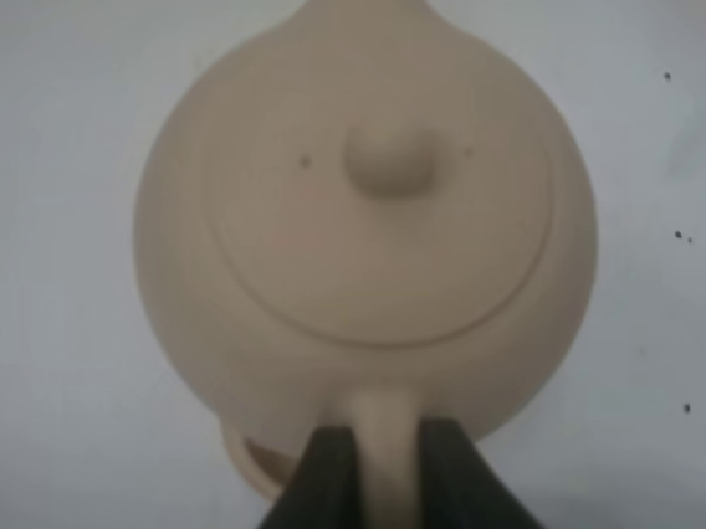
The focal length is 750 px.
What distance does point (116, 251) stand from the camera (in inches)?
10.95

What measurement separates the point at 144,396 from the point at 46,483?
4.2 cm

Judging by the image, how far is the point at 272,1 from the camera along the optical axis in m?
0.309

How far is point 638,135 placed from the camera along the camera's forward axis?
31.8cm

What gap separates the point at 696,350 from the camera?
300mm

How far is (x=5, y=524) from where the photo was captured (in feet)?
0.833

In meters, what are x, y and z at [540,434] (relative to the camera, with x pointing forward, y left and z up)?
(0.285, -0.070, -0.063)

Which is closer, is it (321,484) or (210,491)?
(321,484)

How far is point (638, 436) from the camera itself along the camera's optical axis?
0.289 m

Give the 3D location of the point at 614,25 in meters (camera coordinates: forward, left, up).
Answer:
(0.328, -0.112, 0.103)

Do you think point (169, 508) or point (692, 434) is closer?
point (169, 508)

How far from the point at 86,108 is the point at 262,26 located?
7.6 cm

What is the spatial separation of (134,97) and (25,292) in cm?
8.4

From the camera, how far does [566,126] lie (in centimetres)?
31.0

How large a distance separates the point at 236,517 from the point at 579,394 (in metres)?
0.135

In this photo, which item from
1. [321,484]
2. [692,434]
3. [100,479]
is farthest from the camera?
[692,434]

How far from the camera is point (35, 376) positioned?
265 millimetres

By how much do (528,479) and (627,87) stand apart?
168 mm

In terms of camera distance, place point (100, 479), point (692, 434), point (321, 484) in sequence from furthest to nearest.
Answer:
point (692, 434) > point (100, 479) > point (321, 484)

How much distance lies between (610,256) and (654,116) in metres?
0.066

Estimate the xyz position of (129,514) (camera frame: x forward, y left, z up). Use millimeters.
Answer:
(259, 76, -85)

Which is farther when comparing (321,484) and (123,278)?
(123,278)

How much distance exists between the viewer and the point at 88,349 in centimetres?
27.0
